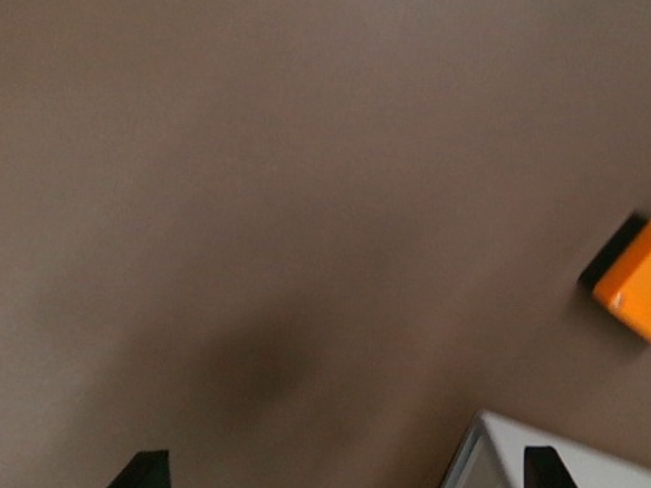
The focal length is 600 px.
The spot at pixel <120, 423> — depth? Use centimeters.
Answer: 52.8 cm from the camera.
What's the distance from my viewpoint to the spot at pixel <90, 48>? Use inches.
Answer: Close to 17.7 in.
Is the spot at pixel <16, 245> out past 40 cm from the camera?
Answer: yes
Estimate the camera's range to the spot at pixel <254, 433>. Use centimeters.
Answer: Depth: 52.4 cm.
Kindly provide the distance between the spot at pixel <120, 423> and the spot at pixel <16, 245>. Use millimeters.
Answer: The distance is about 169 mm.
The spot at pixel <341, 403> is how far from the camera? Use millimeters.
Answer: Somewhere near 514 mm.
